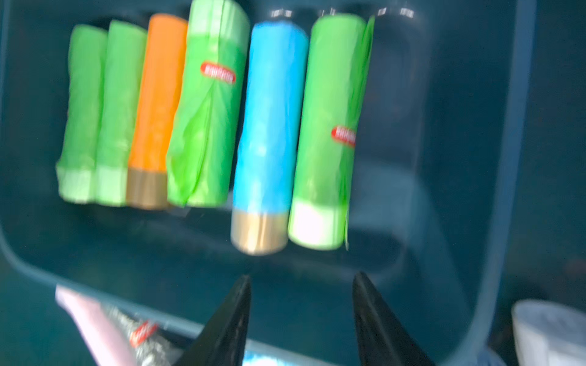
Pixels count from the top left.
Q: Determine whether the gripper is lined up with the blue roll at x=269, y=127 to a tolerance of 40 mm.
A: No
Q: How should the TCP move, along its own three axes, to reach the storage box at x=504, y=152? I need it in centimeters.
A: Right: 9.0 cm, up: 5.5 cm, forward: 2.6 cm
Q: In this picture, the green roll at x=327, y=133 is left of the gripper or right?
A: Right
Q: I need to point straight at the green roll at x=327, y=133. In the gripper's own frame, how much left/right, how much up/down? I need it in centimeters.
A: Right: 1.7 cm, up: 5.2 cm
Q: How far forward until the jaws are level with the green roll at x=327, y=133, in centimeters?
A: About 6.6 cm
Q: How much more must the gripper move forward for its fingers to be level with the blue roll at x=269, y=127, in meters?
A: About 0.075 m
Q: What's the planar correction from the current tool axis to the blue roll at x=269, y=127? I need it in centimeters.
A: Left: 2.1 cm, up: 5.3 cm
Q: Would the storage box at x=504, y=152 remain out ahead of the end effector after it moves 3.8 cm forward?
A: No
